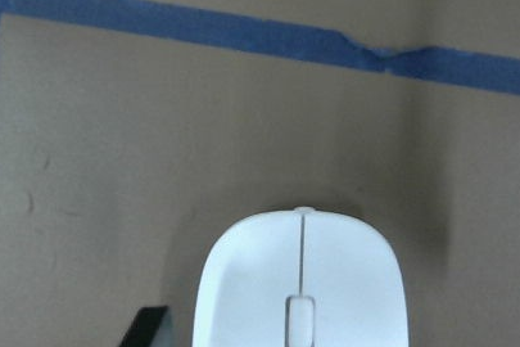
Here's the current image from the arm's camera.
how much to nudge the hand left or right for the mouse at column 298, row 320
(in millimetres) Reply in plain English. The off-center distance of the mouse at column 298, row 320 from the gripper centerline is 14 mm to the left.
